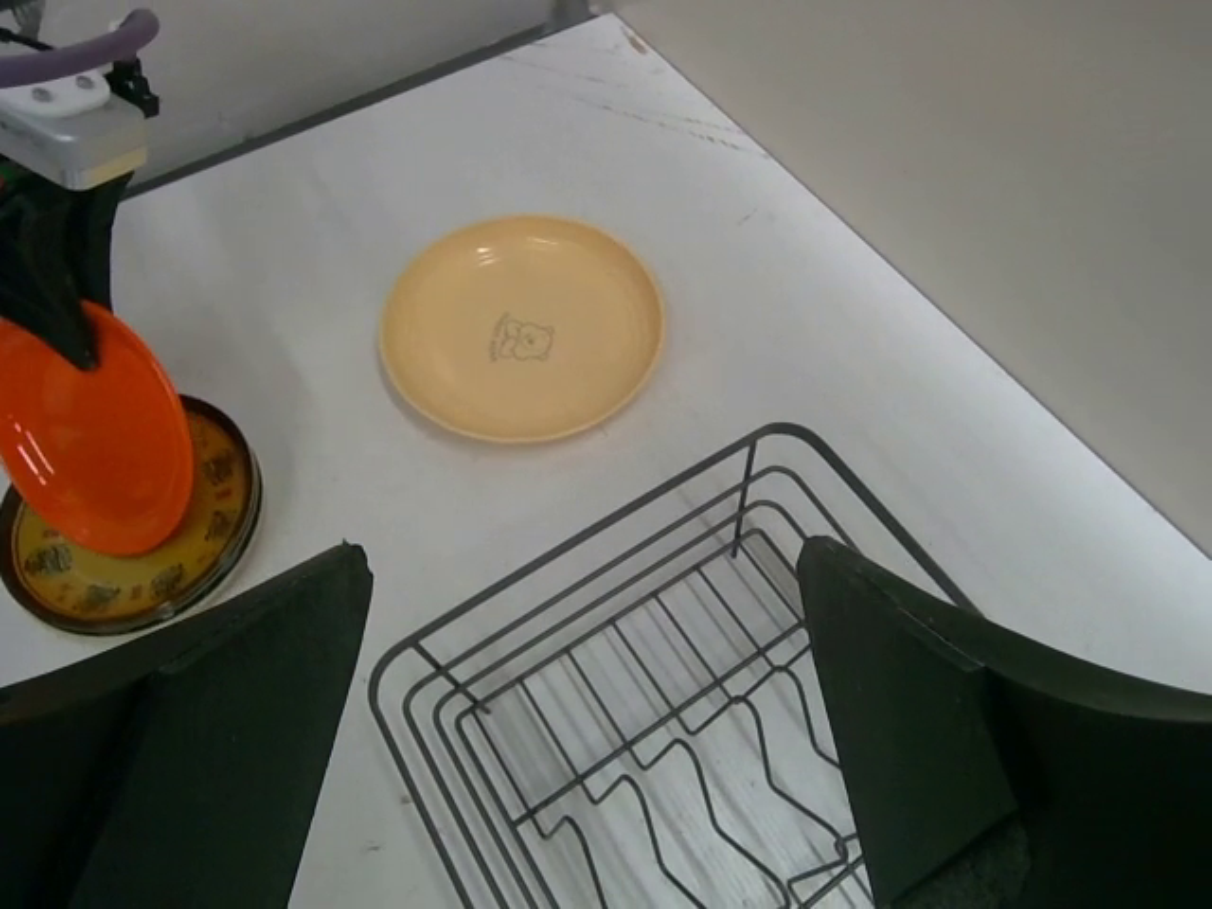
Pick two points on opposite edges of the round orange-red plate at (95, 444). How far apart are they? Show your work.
Physical size ≈ 14.3 cm
Opposite edges: (96, 305), (96, 550)
Apparent size = 550 - 305 = 245 px
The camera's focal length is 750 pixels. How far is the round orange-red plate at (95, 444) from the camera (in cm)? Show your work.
Distance from the camera = focal length * physical size / apparent size = 750 * 14.3 / 245 = 43.8 cm
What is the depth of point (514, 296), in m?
0.558
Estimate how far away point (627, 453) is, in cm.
50.2
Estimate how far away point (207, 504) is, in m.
0.457
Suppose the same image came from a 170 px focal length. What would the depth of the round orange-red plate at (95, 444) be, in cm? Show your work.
Distance from the camera = focal length * physical size / apparent size = 170 * 14.3 / 245 = 9.9 cm
